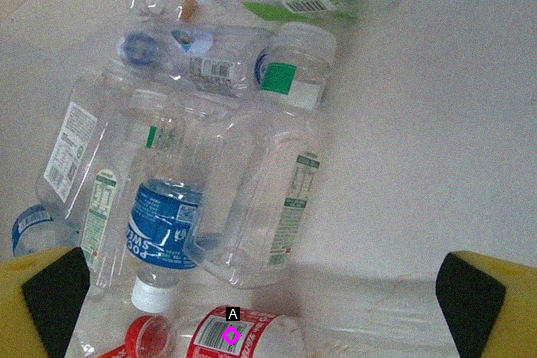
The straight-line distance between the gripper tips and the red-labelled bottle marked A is 132 millimeters.
